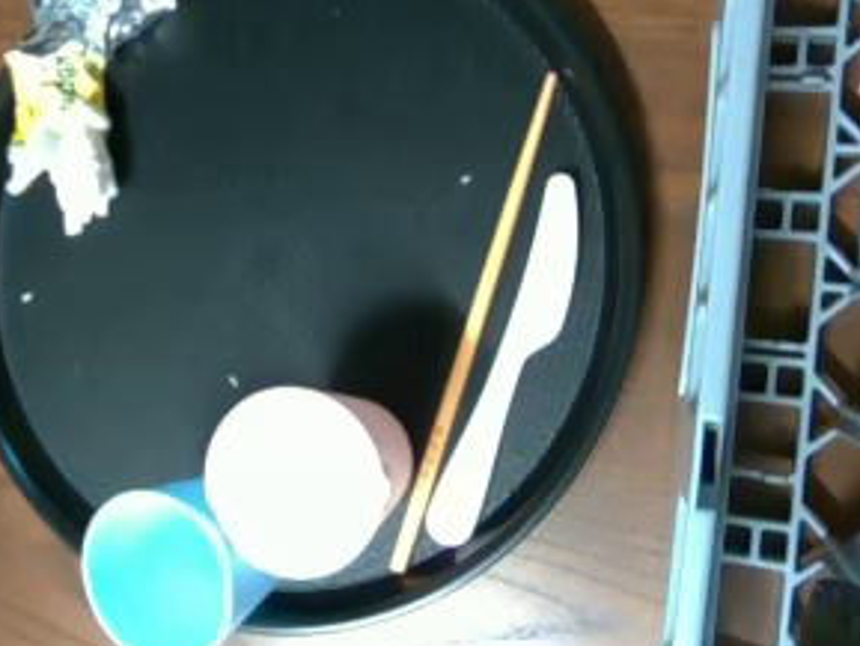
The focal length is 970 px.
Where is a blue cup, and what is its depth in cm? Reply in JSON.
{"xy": [177, 590], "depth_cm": 42.5}
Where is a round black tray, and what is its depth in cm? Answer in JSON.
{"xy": [322, 96], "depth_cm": 47.6}
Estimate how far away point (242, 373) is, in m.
0.49
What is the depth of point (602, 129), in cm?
41.7
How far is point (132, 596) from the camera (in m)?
0.42
